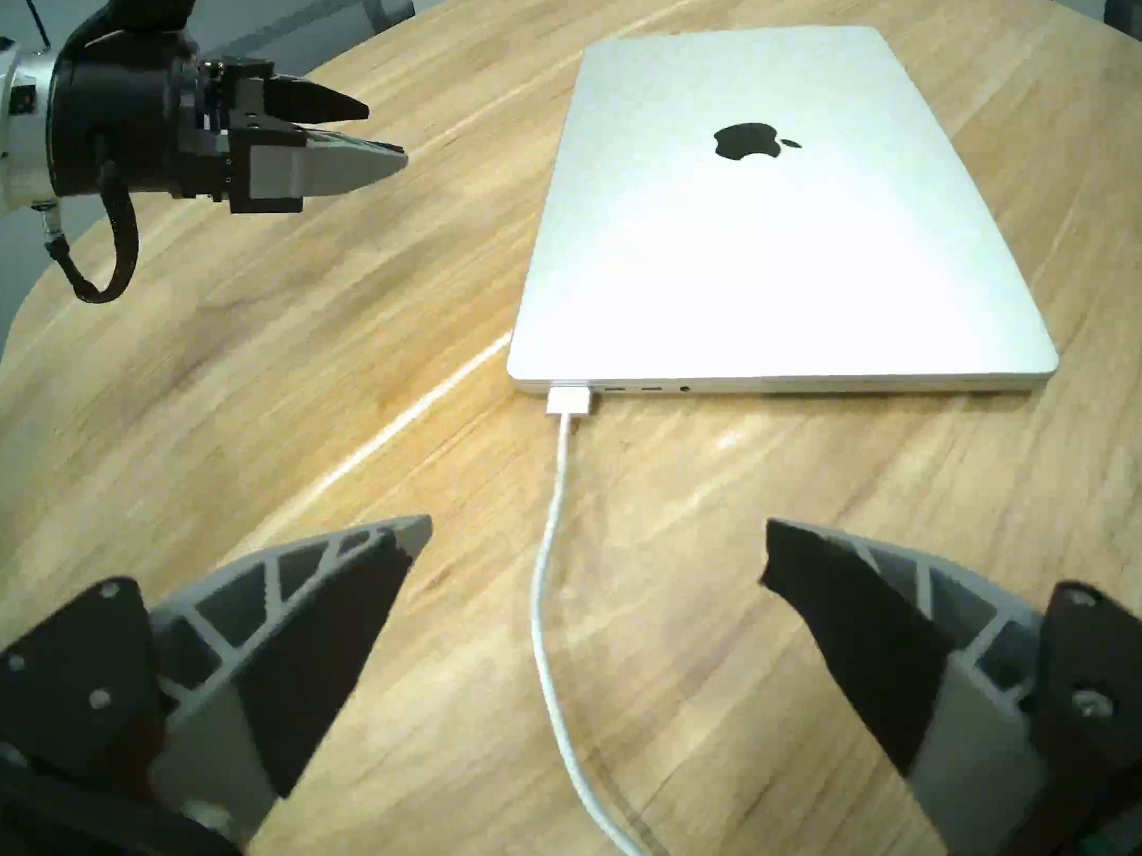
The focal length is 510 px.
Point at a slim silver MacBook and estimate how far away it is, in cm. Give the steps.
Pixel: (767, 219)
Edges: (543, 212), (986, 207)
Apparent size = √((986 − 543)² + (212 − 207)²) = 443 px
Physical size ≈ 21.8 cm
Depth = focal length × physical size ÷ apparent size = 510 × 21.8 ÷ 443 = 25.1 cm
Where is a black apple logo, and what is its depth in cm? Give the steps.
Pixel: (739, 140)
Edges: (716, 143), (777, 138)
Apparent size = √((777 − 716)² + (143 − 138)²) = 61 px
Physical size ≈ 3.4 cm
Depth = focal length × physical size ÷ apparent size = 510 × 3.4 ÷ 61 = 28.4 cm
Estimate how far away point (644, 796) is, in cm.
13.7
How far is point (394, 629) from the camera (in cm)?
17.7
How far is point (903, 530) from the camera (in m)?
0.166
